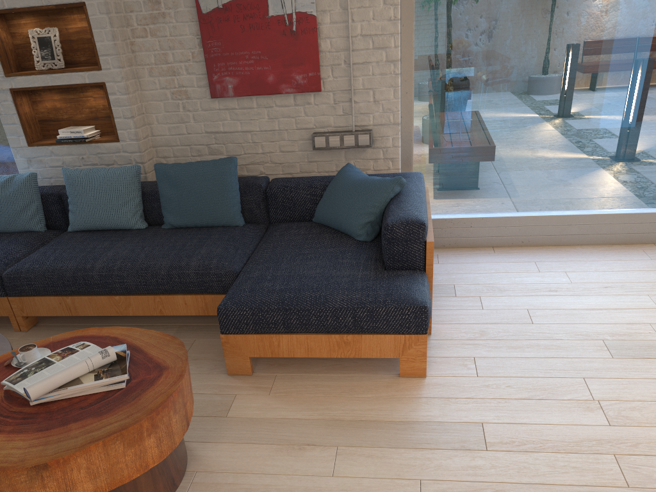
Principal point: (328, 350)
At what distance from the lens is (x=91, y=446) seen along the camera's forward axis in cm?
173

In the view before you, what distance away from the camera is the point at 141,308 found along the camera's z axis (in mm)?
3230

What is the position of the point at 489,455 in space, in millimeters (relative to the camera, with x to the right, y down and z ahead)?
(639, 415, 2206)

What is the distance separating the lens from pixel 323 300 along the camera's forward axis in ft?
8.57

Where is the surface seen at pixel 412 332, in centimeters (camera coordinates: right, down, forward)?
(39, -8, 258)

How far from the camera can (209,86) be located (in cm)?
369

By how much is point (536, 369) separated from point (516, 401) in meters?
0.29

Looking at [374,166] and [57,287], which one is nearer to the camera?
[57,287]

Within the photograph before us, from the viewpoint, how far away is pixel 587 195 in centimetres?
387

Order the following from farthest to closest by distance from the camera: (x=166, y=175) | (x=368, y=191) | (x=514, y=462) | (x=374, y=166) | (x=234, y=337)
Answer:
(x=374, y=166) → (x=166, y=175) → (x=368, y=191) → (x=234, y=337) → (x=514, y=462)

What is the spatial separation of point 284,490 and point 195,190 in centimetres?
214

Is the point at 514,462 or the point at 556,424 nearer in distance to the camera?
the point at 514,462

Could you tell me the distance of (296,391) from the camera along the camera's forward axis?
8.79 feet

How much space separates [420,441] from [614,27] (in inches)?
113

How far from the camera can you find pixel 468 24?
11.3 ft

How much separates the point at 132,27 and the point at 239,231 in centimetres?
152

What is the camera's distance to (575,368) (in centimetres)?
268

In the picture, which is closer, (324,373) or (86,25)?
(324,373)

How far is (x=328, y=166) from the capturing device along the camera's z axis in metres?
3.89

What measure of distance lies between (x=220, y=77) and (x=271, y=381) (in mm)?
2172

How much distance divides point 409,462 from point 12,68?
3683mm

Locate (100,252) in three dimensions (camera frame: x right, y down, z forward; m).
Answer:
(-1.34, -0.57, 3.29)

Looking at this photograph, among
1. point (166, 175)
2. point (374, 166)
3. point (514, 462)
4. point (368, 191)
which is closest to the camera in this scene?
point (514, 462)
